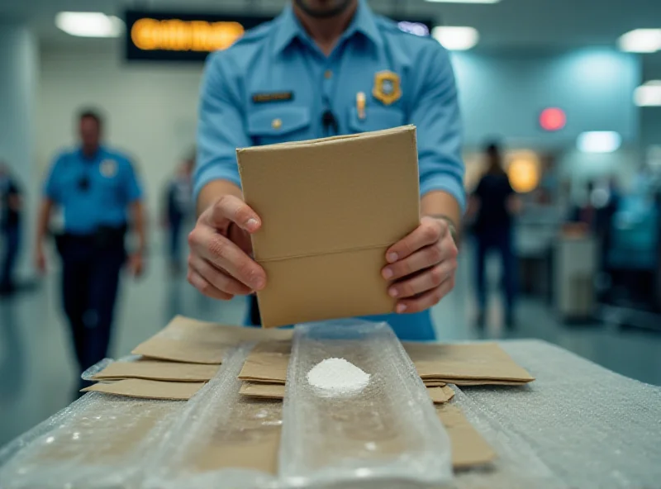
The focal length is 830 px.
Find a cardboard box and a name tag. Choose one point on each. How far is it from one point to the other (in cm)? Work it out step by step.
Cardboard box: pixel (330, 221), depth ≈ 108.8 cm
Name tag: pixel (273, 97), depth ≈ 141.3 cm
Offset across the image ≈ 24.1 cm
Depth offset = 141.3 − 108.8 = 32.5 cm
Straight-line distance = √(offset across the image² + depth offset²) = √(24.1² + 32.5²) = 40.5 cm
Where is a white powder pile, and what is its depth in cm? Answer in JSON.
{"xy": [337, 377], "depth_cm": 101.7}
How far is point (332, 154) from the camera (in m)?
1.05
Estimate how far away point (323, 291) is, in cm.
115.3
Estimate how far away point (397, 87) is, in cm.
141.9
